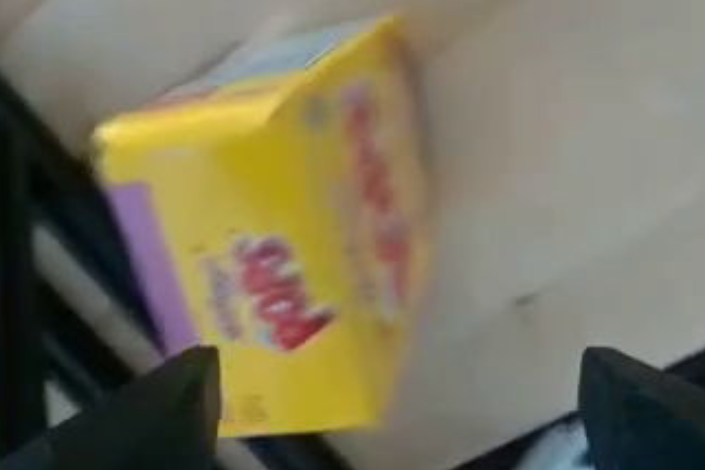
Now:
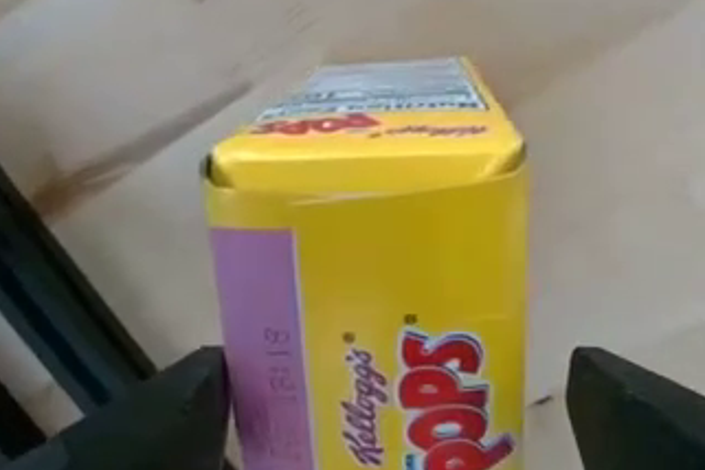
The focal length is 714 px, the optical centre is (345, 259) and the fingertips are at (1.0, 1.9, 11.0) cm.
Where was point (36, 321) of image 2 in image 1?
[93, 256]
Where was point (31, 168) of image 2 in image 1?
[76, 128]
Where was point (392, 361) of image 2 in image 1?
[230, 262]
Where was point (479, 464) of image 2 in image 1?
[308, 331]
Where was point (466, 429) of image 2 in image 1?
[293, 305]
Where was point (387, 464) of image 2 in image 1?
[247, 336]
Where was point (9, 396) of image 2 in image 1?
[81, 320]
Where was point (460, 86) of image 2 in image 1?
[320, 50]
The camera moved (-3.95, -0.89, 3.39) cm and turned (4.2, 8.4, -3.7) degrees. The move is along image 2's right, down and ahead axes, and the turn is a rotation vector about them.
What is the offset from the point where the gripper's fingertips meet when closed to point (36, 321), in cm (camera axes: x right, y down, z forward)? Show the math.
Same point in image 1: (93, 256)
Lens distortion: small
With the camera's turn undone = (93, 256) rotated by (-4.2, -8.4, 3.7) degrees = (-34, 289)
Shift in x = -34 - 36 = -70 px
Pixels from centre = -34 - 345 = -379 px
Depth = (focal length * move right - pixels from centre * move ahead) / shift = (714 * (-3.95) - (-379) * 3.39) / (-70) = (-2820.3 - (-1284.81)) / (-70) = -1535.49 / (-70) = 21.9 cm
Right of the camera = (x - centre x) * depth / focal length = (36 - 345) * 21.9 / 714 = -9.5 cm
Down from the camera = (y - centre y) * depth / focal length = (321 - 259) * 21.9 / 714 = 1.9 cm
From the fingertips = (right, down, depth) - fingertips = (-9.5, 1.9, 21.9) - (1.0, 1.9, 11.0) = (-10.5, 0.0, 10.9) cm
Would closing now pinch that exact spot? no
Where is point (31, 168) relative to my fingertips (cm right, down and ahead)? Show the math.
Same point in image 1: (76, 128)
Lens distortion: small
With the camera's turn undone = (76, 128) rotated by (-4.2, -8.4, 3.7) degrees = (-39, 153)
Shift in x = -39 - 31 = -70 px
Pixels from centre = -39 - 345 = -384 px
Depth = (focal length * move right - pixels from centre * move ahead) / shift = (714 * (-3.95) - (-384) * 3.39) / (-70) = (-2820.3 - (-1301.76)) / (-70) = -1518.54 / (-70) = 21.7 cm
Right of the camera = (x - centre x) * depth / focal length = (31 - 345) * 21.7 / 714 = -9.5 cm
Down from the camera = (y - centre y) * depth / focal length = (168 - 259) * 21.7 / 714 = -2.8 cm
From the fingertips = (right, down, depth) - fingertips = (-9.5, -2.8, 21.7) - (1.0, 1.9, 11.0) = (-10.5, -4.7, 10.7) cm
Would closing now pinch that exact spot? no
